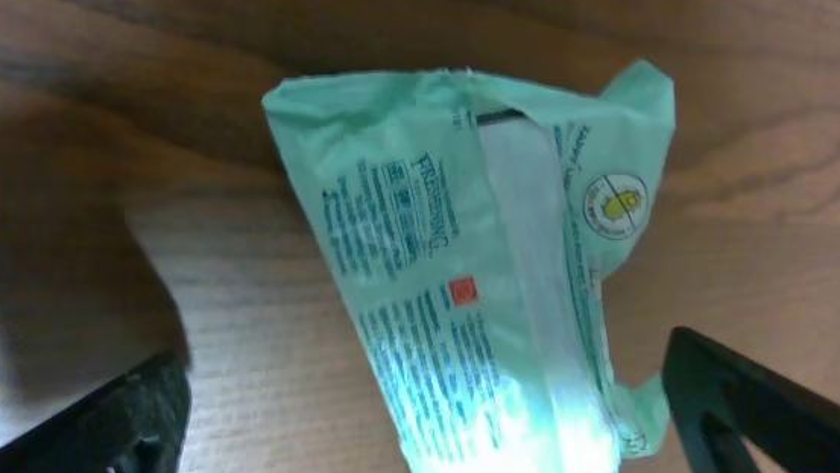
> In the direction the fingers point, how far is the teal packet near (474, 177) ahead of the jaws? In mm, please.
13 millimetres
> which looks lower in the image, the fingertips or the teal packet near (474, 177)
The fingertips
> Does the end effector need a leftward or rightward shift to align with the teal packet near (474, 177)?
Right
